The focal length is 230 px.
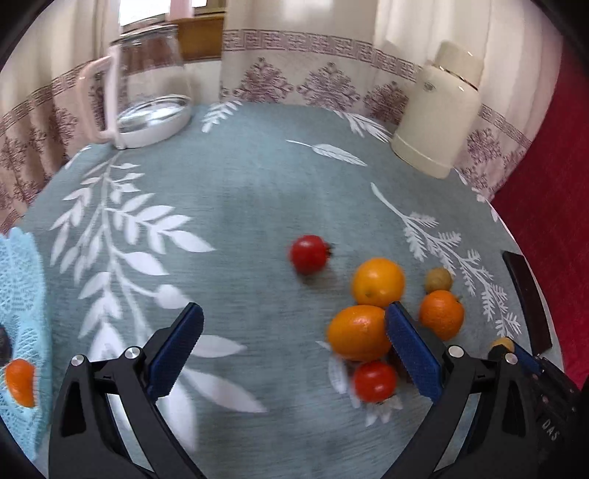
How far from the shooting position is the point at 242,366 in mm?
121

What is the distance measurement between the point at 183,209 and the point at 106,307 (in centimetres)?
11.3

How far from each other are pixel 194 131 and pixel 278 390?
35.4cm

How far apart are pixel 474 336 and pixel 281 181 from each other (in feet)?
0.828

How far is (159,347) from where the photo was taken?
71mm

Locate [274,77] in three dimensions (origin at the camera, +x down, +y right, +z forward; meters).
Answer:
(-0.370, -0.041, 0.413)

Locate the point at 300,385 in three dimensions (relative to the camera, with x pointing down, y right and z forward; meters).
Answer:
(0.088, 0.005, 0.118)

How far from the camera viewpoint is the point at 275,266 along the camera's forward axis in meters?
0.172

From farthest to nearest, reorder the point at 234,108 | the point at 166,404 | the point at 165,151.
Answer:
the point at 234,108 > the point at 165,151 > the point at 166,404

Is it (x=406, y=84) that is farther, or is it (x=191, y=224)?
(x=406, y=84)

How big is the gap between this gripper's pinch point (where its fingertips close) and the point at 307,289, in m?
0.035

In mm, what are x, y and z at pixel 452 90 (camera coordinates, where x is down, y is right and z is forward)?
(-230, 245, 220)

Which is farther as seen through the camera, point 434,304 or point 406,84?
point 406,84

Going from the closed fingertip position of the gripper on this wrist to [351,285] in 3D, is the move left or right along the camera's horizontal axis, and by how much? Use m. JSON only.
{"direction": "right", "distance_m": 0.046}

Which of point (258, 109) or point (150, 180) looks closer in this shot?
point (150, 180)

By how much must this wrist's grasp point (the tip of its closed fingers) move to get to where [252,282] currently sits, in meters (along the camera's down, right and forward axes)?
(-0.006, -0.028, 0.030)

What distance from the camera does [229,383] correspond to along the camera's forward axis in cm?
11.2

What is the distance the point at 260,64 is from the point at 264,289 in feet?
1.552

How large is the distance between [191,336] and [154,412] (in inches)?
2.17

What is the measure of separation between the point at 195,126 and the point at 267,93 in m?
0.223

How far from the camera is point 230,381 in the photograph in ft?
0.371

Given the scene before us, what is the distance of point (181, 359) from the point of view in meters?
0.080

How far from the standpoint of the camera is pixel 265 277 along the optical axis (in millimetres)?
165

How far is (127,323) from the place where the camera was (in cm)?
12.0

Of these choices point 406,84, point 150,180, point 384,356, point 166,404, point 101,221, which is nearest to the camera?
point 166,404

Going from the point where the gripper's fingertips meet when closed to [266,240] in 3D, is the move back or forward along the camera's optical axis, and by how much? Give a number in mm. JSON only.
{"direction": "forward", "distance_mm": 55}

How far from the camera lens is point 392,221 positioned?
222 mm
